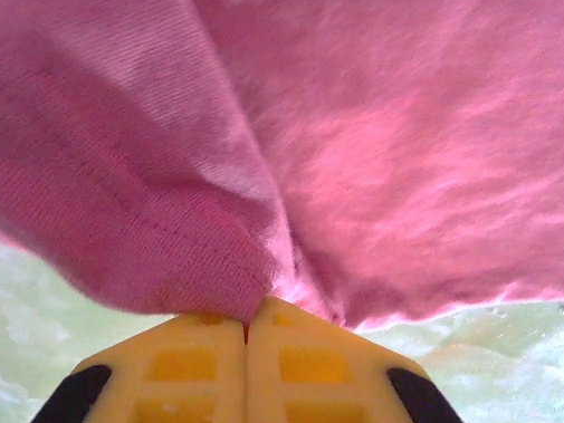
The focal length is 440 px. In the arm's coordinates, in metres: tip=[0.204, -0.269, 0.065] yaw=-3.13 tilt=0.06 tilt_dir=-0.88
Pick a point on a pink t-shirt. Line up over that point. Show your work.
Pink t-shirt: pixel (353, 113)
Where the gripper would land: (250, 230)
Error right in the picture ≈ 0.029 m
Error up in the picture ≈ 0.023 m
Picture right, in the arm's axes = (cos(yaw), sin(yaw)) = (cos(-3.13), sin(-3.13)) = (-1.000, -0.012)
Picture up, in the arm's axes = (-sin(yaw), cos(yaw)) = (0.012, -1.000)
Move = error right * picture right + error up * picture up = 0.029 * (-1.000, -0.012) + 0.023 * (0.012, -1.000) = (-0.029, -0.023) m
New position = tip + move = (0.204, -0.269) + (-0.029, -0.023) = (0.175, -0.292) m
Length of the move = sqrt((-0.029)^2 + (-0.023)^2) = 0.037 m
Lined up to begin with (within 0.02 m)? 0.037 >= 0.02, so no
